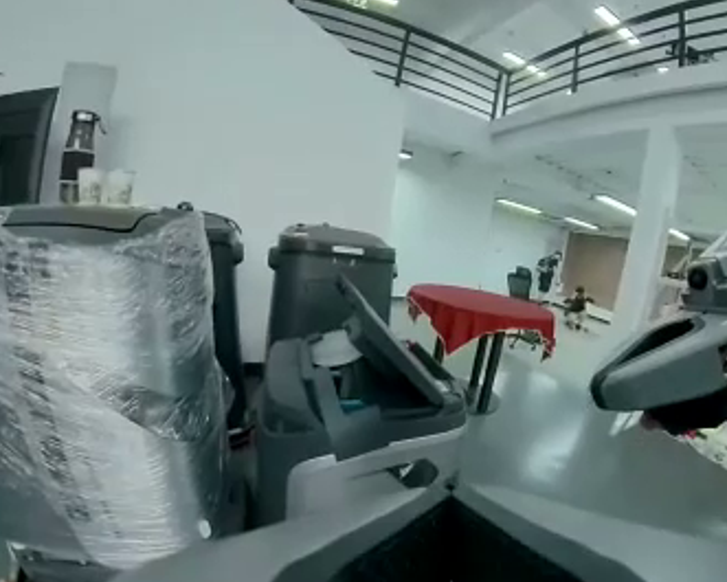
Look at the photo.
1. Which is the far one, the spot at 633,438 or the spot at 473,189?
The spot at 473,189
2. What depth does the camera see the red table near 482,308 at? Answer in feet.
About 5.5 feet
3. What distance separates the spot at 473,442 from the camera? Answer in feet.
About 5.6 feet
